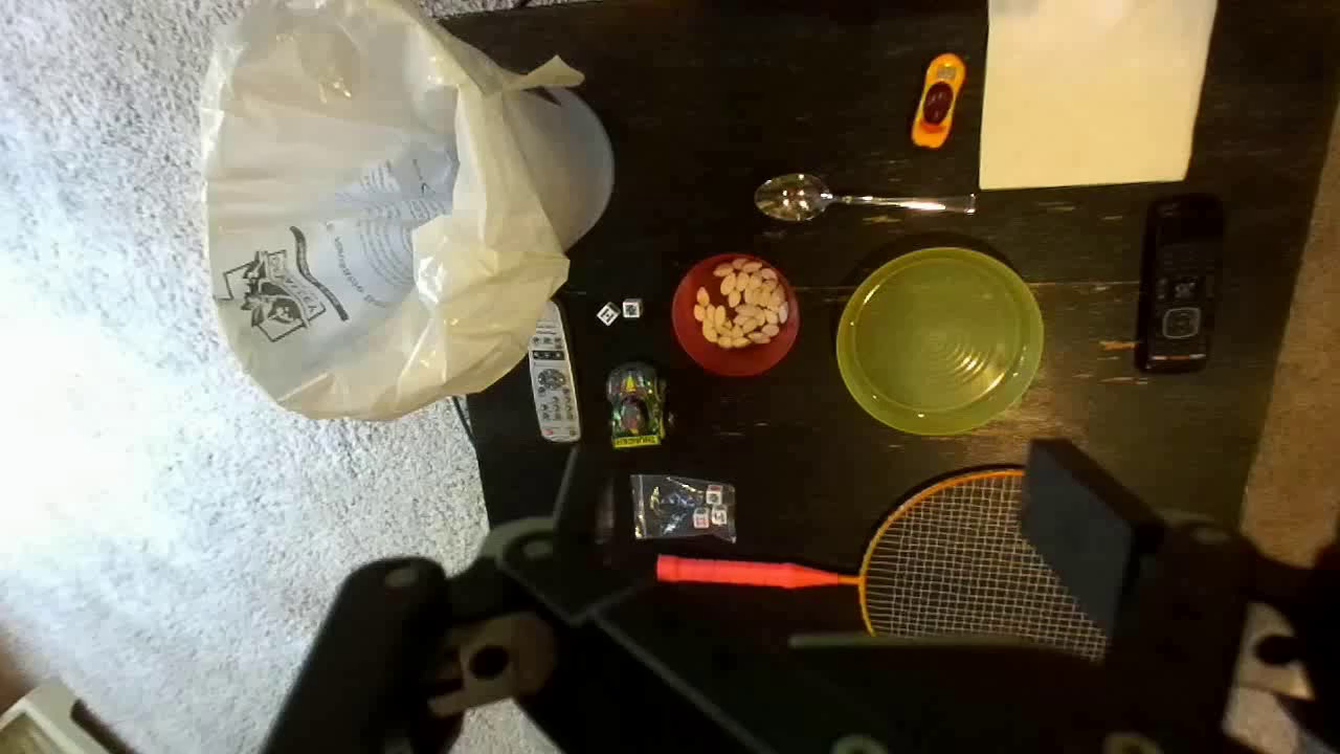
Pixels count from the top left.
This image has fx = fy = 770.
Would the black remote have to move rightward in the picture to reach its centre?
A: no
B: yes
A
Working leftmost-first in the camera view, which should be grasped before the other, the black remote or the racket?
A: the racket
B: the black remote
A
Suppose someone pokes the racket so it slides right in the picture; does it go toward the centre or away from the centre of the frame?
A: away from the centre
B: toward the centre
A
